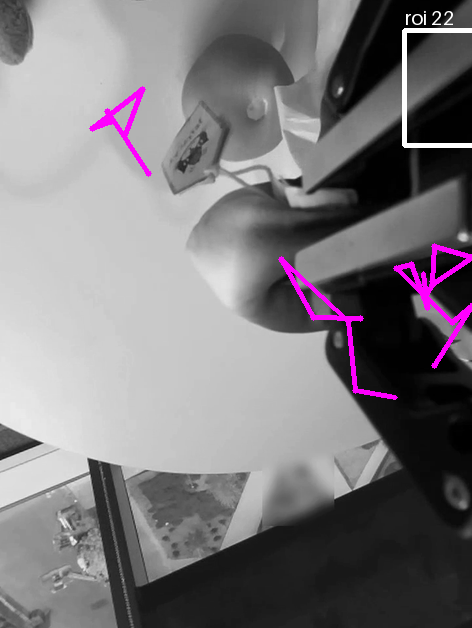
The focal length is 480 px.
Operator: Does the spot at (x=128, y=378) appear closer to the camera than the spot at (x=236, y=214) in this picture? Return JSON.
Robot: {"estimate": false}
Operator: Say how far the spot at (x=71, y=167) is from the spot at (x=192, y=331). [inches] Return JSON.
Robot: {"estimate_in": 7.4}
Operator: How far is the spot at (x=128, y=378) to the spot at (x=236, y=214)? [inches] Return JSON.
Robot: {"estimate_in": 13.8}
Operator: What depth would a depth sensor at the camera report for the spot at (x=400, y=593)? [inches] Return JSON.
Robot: {"estimate_in": 40.8}
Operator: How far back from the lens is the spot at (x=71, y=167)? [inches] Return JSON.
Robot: {"estimate_in": 13.4}
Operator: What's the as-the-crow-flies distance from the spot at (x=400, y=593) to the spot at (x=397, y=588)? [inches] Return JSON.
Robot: {"estimate_in": 0.5}
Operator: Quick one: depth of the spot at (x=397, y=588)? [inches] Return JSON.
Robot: {"estimate_in": 41.2}
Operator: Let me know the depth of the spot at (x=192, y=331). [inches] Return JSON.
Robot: {"estimate_in": 18.4}
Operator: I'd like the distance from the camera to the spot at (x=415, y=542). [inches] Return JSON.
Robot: {"estimate_in": 43.6}
